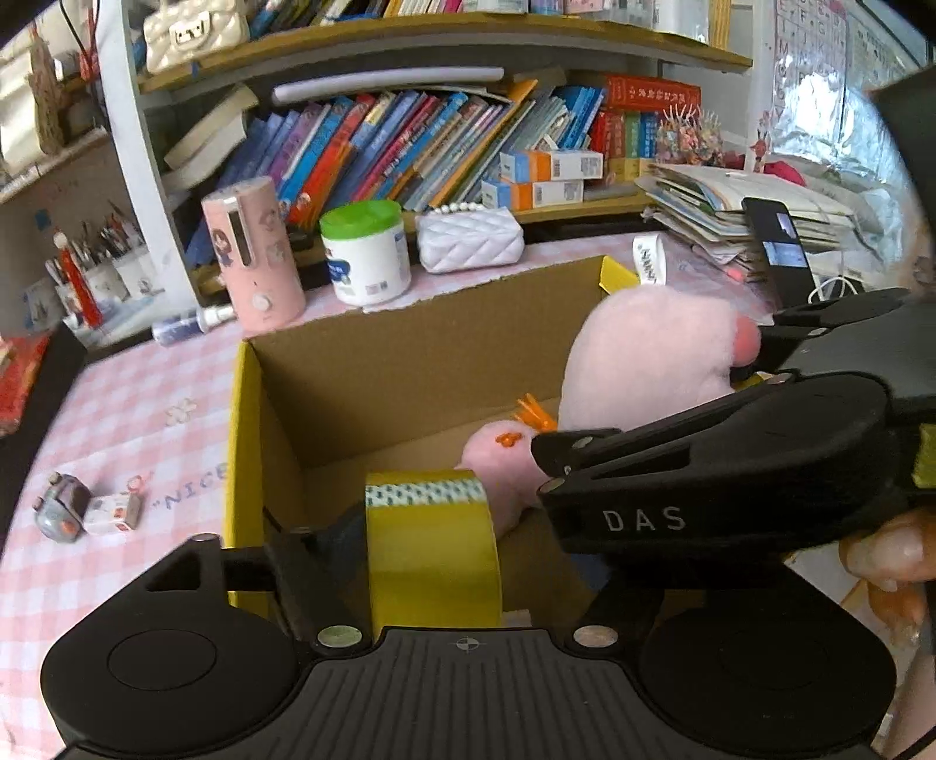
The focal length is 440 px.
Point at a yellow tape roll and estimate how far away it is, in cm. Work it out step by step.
Location: (433, 544)
Edge pixels: (367, 554), (496, 546)
Span in the image = √((496 - 367)² + (554 - 546)²) = 129 px
Physical span ≈ 3.7 cm
Distance = focal length × physical span / span in the image = 440 × 3.7 / 129 = 12.6 cm
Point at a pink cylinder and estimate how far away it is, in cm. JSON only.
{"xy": [252, 252], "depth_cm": 39.2}
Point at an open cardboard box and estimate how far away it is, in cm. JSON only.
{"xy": [246, 410], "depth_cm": 19.4}
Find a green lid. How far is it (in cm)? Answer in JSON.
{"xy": [361, 221], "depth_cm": 42.0}
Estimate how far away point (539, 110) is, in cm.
53.9
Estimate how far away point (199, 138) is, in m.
0.39
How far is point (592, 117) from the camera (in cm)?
56.0
